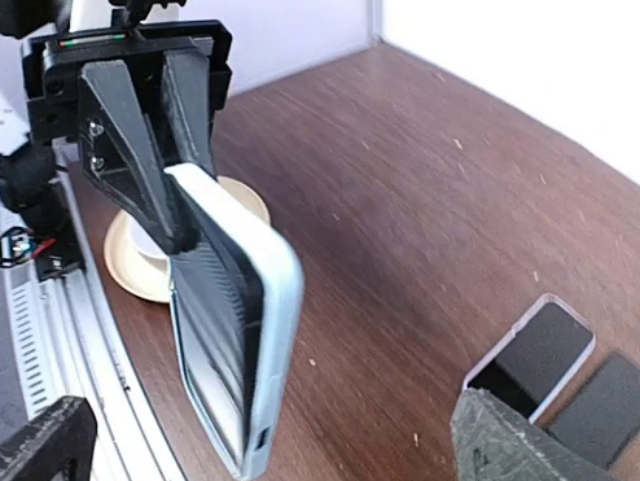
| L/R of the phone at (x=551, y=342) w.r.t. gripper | right |
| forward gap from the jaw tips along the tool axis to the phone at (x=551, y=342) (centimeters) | 20.0 |
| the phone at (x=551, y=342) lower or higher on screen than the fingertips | higher |
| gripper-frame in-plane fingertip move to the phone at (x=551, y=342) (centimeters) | 27.4 to the right / 18.8 down |
